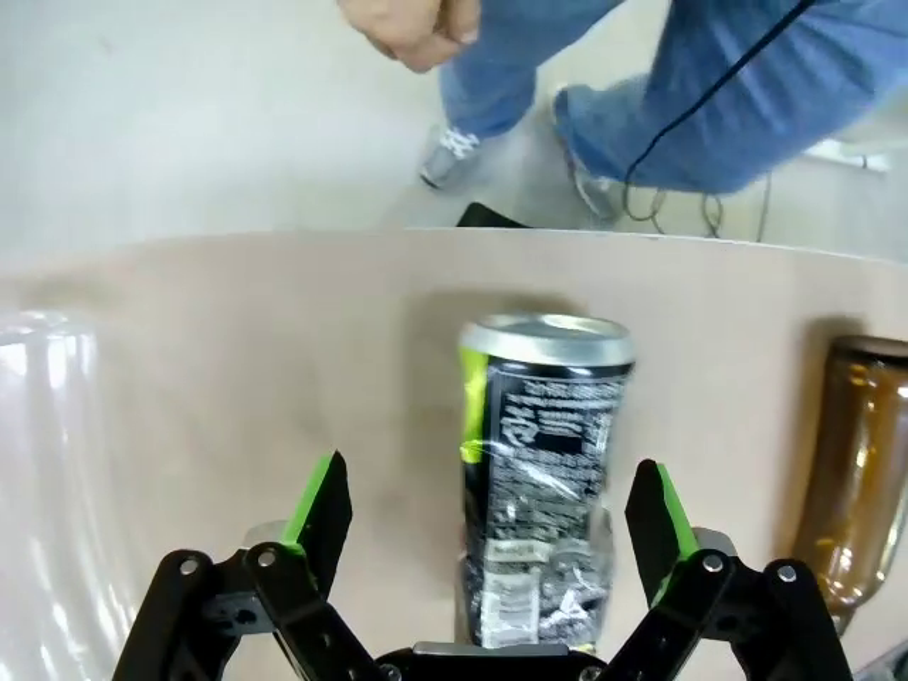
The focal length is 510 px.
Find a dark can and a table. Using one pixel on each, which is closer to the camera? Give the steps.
Dark can: at (548, 468), depth ≈ 12.6 cm
Table: at (212, 355), depth ≈ 15.9 cm
Depths: 12.6 < 15.9
Answer: dark can
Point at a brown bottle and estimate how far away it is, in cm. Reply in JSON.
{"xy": [850, 468], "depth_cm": 16.1}
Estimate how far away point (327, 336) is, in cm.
16.2
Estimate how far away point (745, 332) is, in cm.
17.8
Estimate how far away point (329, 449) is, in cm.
16.9
